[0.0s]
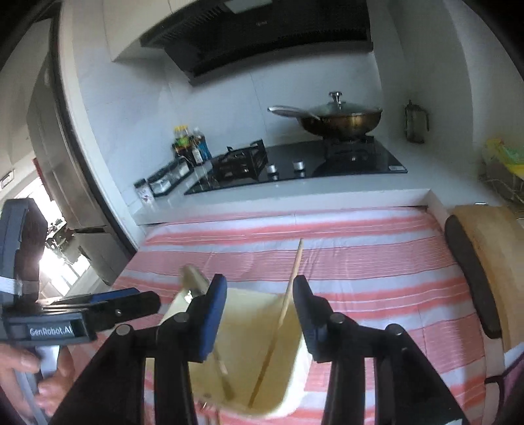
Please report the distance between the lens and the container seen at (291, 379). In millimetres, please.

127 millimetres

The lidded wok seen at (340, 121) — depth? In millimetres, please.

505 millimetres

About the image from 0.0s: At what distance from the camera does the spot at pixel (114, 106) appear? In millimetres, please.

579 millimetres

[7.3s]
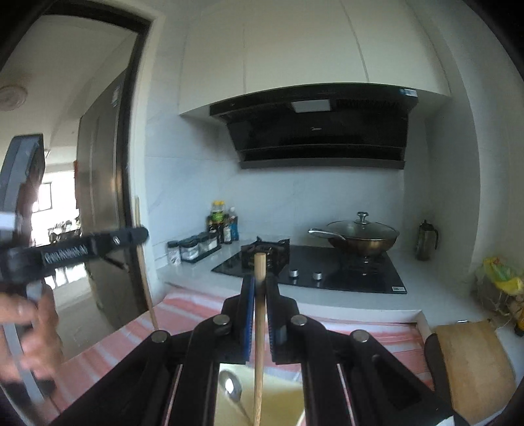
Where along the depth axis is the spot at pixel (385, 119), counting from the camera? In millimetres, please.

660 millimetres

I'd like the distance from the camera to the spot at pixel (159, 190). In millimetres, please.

818 millimetres

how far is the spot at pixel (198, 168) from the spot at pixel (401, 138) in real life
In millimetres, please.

1057 millimetres

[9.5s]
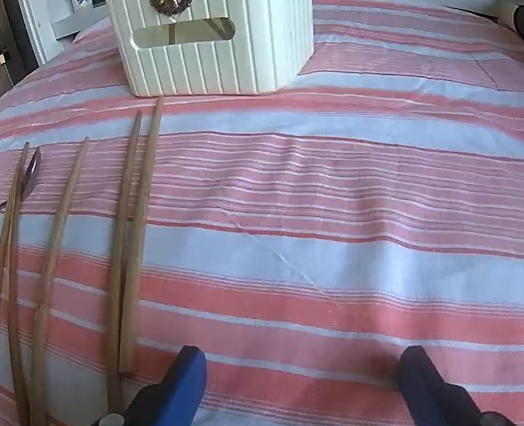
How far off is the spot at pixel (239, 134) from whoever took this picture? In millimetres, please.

229 millimetres

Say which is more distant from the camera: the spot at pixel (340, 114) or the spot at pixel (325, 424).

the spot at pixel (340, 114)

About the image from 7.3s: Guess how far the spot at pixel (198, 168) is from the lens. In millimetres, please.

1055 millimetres

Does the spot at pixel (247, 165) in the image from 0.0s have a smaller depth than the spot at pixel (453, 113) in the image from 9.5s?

no

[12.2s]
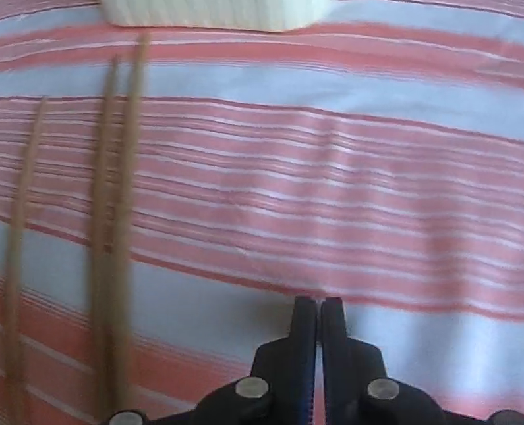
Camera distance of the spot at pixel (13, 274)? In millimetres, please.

151 millimetres

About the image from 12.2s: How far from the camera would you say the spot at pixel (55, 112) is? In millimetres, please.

205 millimetres

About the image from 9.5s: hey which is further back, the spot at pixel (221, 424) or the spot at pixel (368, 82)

the spot at pixel (368, 82)

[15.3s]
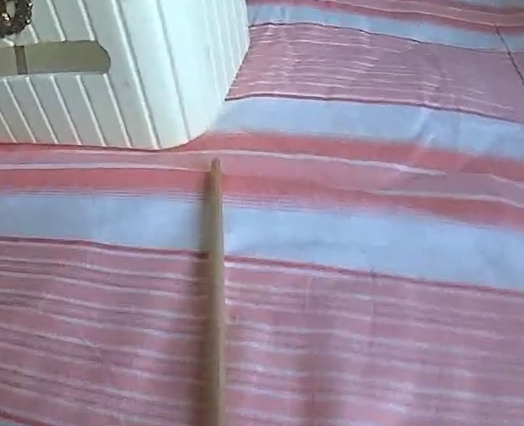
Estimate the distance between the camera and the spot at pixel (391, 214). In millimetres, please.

210 millimetres

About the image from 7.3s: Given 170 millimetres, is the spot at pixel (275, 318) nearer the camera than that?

yes

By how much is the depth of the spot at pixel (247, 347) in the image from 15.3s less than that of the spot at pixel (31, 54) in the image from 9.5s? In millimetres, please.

562 millimetres

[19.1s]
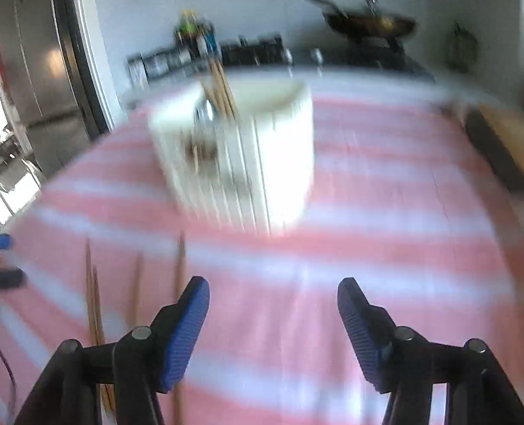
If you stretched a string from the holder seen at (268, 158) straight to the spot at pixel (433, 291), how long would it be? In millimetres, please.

194 millimetres

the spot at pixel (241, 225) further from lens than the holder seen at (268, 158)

yes

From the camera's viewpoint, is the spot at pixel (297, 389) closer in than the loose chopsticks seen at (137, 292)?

yes

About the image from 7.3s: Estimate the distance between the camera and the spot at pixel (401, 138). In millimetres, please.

680 millimetres

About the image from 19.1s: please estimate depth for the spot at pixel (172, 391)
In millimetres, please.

167 millimetres

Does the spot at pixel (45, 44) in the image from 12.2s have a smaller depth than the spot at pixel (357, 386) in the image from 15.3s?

no

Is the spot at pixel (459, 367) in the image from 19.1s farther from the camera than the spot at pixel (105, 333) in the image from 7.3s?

no

